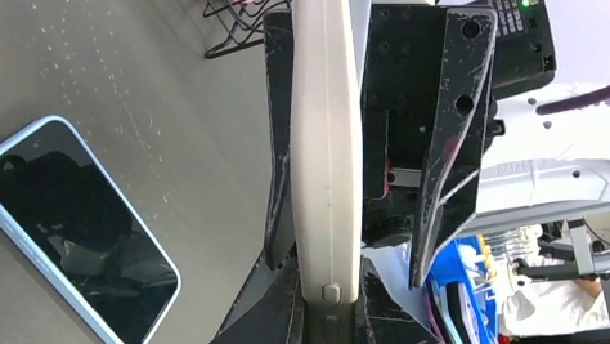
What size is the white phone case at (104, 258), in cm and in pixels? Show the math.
True span ≈ 15.2 cm
Opposite edges: (6, 140), (159, 324)
Span in the image = √((159 − 6)² + (324 − 140)²) = 239 px
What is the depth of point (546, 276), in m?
1.463
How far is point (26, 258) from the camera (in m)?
0.284
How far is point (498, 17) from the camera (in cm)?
29.7
